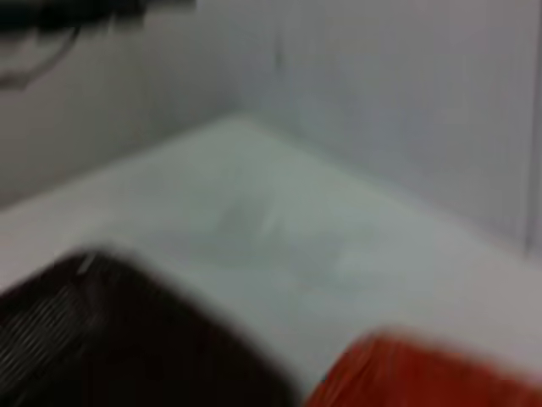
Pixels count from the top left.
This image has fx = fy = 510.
Q: In this image, which is closer: the surface at (29,321) or the surface at (191,210)?
[a] the surface at (29,321) [b] the surface at (191,210)
A: [a] the surface at (29,321)
Q: depth of the brown basket @ (102,339)
[a] 4.4 inches [b] 19.8 inches [c] 9.3 inches
A: [b] 19.8 inches
Q: Where along the depth axis is the surface at (404,305), counting from the camera?
[a] 30.3 inches [b] 19.1 inches
A: [b] 19.1 inches
Q: In terms of distance to the camera, which is greater: the surface at (403,217) or the surface at (162,307)?
[a] the surface at (162,307) [b] the surface at (403,217)
A: [b] the surface at (403,217)
Q: How far is the surface at (179,394) from me, looking through this camera?
[a] 17.4 inches [b] 68.5 inches [c] 34.5 inches [d] 135.9 inches
A: [a] 17.4 inches
Q: How far are the surface at (403,217) and the brown basket @ (102,339) from each other?
[a] 13.8 inches [b] 23.0 inches
A: [a] 13.8 inches
Q: How far away does the surface at (364,264) sit from the point where this was shot?
[a] 43.0 inches [b] 5.3 inches [c] 21.4 inches [d] 10.7 inches
A: [c] 21.4 inches
